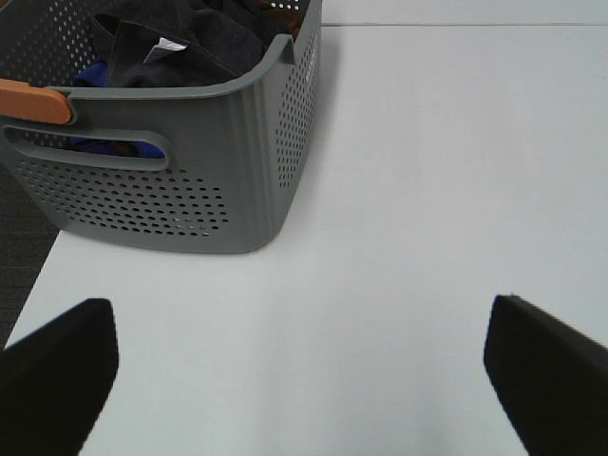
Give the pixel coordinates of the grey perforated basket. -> (238, 142)
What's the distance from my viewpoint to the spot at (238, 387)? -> The camera is separated from the spot at (238, 387) by 0.362 m.
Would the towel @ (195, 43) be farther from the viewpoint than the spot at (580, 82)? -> nope
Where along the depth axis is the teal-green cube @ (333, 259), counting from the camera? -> This photo doesn't show any teal-green cube.
